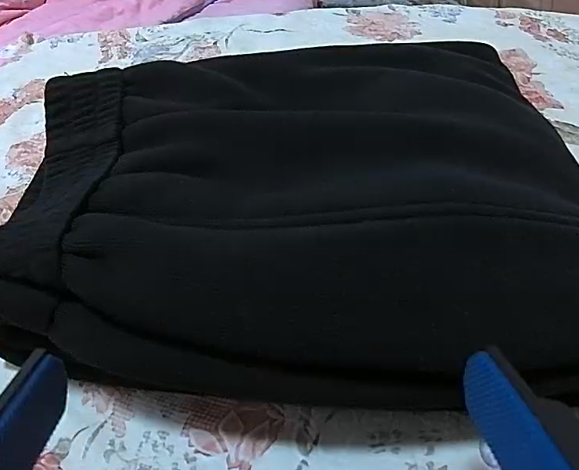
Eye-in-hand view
**I'd like the distance from the camera to pixel x=0, y=248. Measure in cm. Leave out the unit.**
17.1

**how far apart pixel x=36, y=448 and pixel x=30, y=104
Measure in cm. Leave out the unit.**
47.5

**Estimate the distance between the camera and pixel x=302, y=90. Measure in cm. Leave out the unit.**
25.6

**How far is pixel x=545, y=196 located from pixel x=341, y=79? Measure in cm. Leave out the unit.**
13.3

**Next, the distance between pixel x=302, y=90 and pixel x=499, y=254. Measure in cm. Leave out the unit.**
14.9

